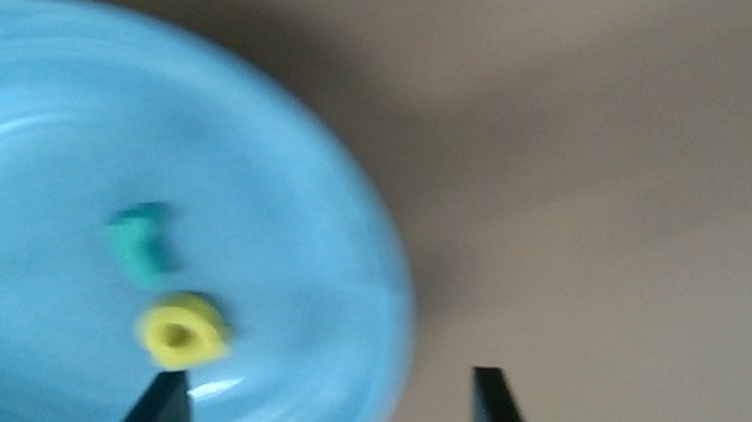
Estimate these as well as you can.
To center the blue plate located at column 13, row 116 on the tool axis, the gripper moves 93 mm to the left and 72 mm up.
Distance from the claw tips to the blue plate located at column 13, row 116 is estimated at 120 mm.
